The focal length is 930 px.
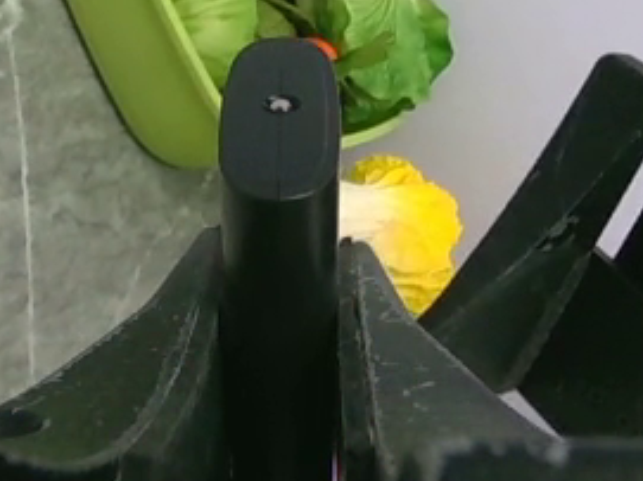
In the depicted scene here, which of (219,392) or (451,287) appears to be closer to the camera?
(219,392)

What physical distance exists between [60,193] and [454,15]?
456 millimetres

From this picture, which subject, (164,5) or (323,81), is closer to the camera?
(323,81)

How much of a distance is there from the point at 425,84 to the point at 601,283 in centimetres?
54.8

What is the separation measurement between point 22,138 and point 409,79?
1.145ft

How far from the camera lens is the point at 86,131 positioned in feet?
1.799

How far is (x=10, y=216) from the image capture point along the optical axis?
47.2cm

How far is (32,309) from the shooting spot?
1.519ft

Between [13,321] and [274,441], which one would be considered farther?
[13,321]

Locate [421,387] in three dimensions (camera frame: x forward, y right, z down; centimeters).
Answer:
(8.9, 0.9, 1.4)

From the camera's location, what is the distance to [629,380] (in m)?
0.233

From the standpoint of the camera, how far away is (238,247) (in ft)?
0.328

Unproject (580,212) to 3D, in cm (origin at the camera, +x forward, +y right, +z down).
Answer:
(22.1, 6.2, -0.7)

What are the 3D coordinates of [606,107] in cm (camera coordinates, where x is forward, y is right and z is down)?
(22.2, 6.9, -3.2)

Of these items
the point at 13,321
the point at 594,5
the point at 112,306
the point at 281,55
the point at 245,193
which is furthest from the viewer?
the point at 594,5

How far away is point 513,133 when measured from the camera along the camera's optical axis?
32.48 inches

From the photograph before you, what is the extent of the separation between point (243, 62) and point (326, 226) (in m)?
0.027

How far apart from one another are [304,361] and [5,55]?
451 millimetres

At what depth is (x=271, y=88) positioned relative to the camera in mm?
110

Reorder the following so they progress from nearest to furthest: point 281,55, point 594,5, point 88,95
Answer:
point 281,55
point 88,95
point 594,5

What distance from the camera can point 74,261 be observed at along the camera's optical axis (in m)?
0.499

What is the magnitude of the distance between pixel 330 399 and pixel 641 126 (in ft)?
0.441

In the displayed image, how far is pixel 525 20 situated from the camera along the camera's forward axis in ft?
2.649
